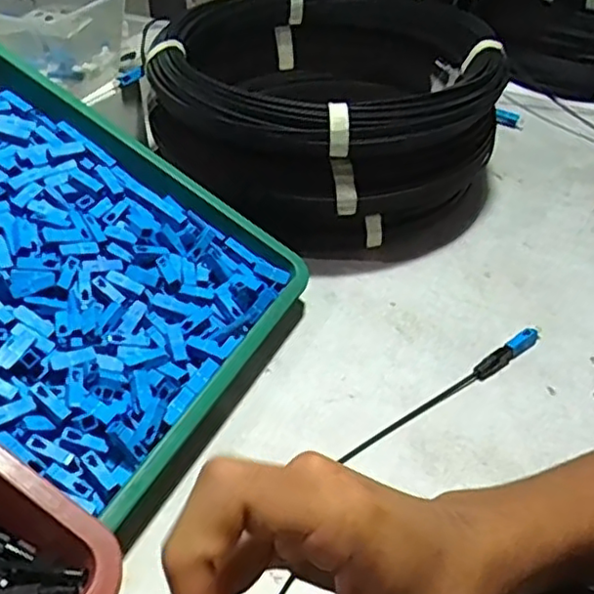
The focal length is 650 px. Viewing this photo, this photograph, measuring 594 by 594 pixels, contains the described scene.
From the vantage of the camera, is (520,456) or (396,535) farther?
(520,456)

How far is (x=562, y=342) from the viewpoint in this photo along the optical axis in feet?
1.462

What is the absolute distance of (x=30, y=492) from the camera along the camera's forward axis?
30.0 cm

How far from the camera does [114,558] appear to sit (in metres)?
0.300

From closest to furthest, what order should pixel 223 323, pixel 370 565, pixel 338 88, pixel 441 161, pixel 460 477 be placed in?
pixel 370 565, pixel 460 477, pixel 223 323, pixel 441 161, pixel 338 88

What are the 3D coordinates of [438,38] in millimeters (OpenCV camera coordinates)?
(128, -235, 582)

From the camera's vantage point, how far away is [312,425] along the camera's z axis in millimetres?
398

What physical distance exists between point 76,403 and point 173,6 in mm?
697

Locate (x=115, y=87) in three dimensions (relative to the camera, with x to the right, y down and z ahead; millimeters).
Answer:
(-153, -177, 549)

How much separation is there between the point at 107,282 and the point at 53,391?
8.4 cm

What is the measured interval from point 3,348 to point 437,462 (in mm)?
254

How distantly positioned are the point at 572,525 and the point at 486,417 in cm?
14.7

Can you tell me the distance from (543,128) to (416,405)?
41.2 cm

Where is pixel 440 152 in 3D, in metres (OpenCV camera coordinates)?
(0.107, -0.107, 0.479)

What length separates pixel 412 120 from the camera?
1.478 feet

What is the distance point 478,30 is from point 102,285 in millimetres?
382

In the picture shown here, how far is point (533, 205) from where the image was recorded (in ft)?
1.870

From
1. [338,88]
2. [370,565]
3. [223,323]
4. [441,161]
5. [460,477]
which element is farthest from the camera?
[338,88]

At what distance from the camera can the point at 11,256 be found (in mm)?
401

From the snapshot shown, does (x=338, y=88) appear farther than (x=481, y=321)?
Yes

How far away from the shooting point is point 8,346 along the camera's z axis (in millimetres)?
368

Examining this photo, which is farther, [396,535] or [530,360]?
[530,360]

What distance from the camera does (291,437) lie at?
39.3cm
